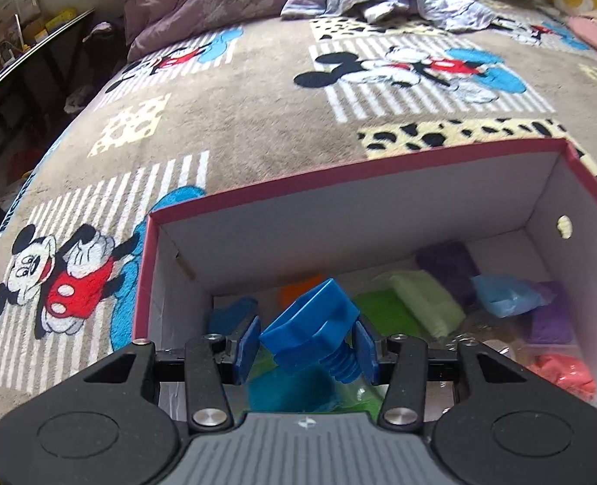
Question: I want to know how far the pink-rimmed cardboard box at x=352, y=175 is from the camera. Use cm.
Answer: It's roughly 17.4 cm from the lens.

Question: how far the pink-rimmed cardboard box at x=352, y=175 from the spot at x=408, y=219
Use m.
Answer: It comes to 0.059 m.

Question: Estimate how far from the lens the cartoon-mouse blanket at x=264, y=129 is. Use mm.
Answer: 392 mm.

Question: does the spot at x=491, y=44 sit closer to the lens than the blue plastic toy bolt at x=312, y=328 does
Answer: no

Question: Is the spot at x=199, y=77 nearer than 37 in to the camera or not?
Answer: yes

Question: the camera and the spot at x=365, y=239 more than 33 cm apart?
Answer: no

